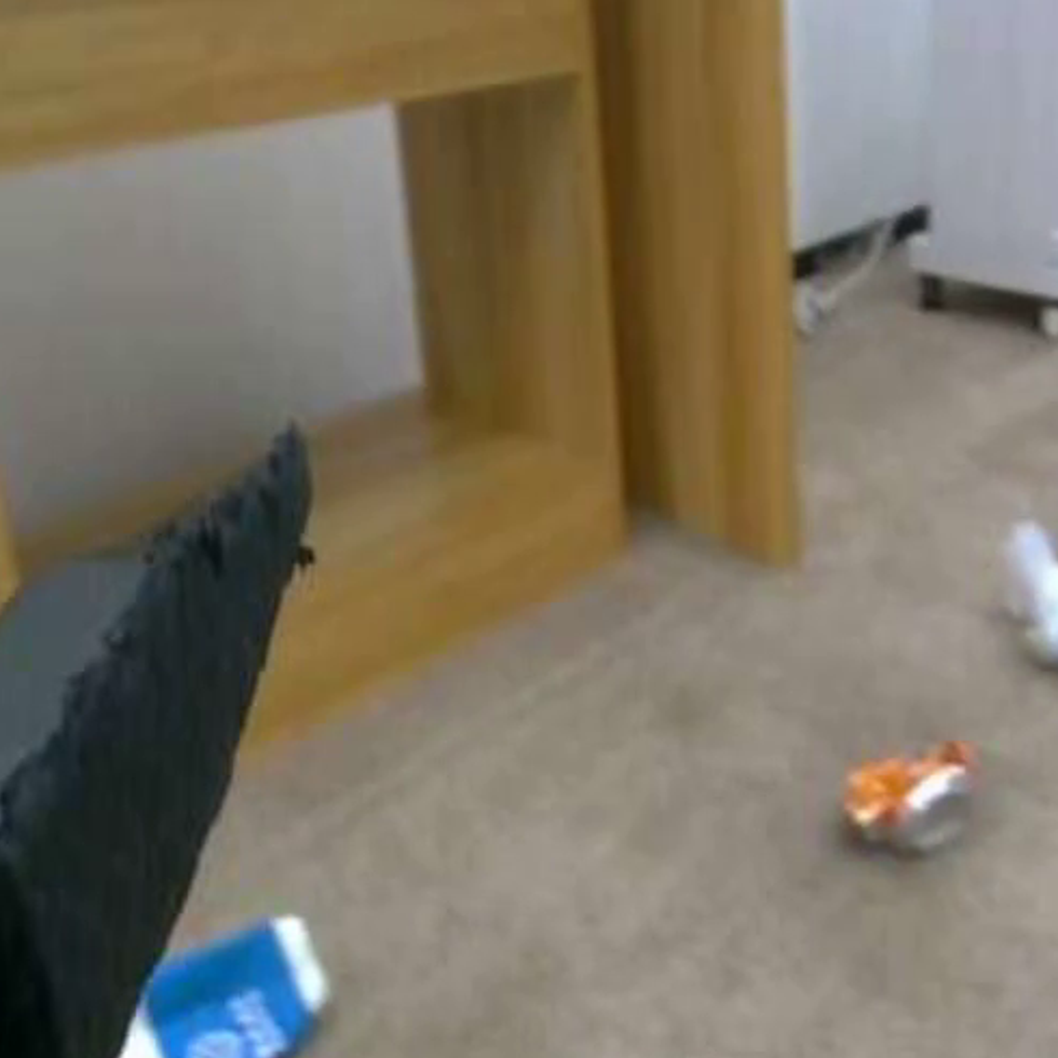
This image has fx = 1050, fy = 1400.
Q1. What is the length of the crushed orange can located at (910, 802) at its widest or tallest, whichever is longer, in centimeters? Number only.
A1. 8.2

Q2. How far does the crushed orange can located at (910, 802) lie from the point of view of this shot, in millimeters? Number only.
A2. 704

